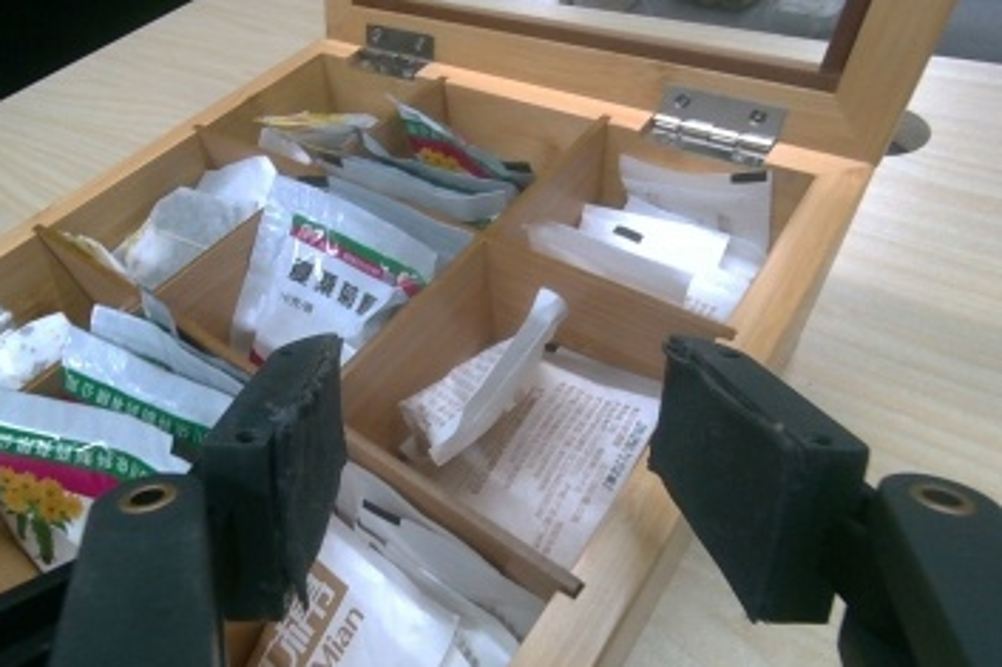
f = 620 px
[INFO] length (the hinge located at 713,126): 37 millimetres.
